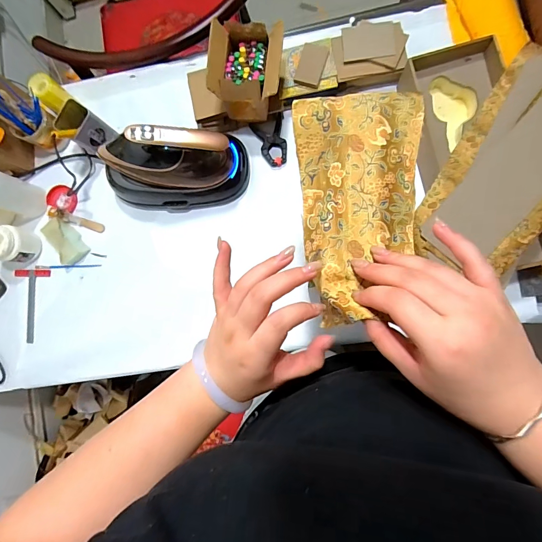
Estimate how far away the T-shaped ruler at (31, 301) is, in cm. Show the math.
Endpoints: (32, 269), (32, 343)
Physical size: about 17.5 cm
Apparent size = 343 - 269 = 74 px
Focal length: about 350 px
Depth = focal length * physical size / apparent size = 350 * 17.5 / 74 = 82.8 cm
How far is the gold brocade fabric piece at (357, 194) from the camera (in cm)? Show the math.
Endpoints: (351, 93), (372, 319)
Physical size: about 20.4 cm
Apparent size = sqrt((372 - 351)^2 + (319 - 93)^2) = 227 px
Depth = focal length * physical size / apparent size = 350 * 20.4 / 227 = 31.5 cm
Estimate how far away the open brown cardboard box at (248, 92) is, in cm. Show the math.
Endpoints: (249, 23), (249, 123)
Physical size: about 19.3 cm
Apparent size = 123 - 23 = 100 px
Depth = focal length * physical size / apparent size = 350 * 19.3 / 100 = 67.5 cm
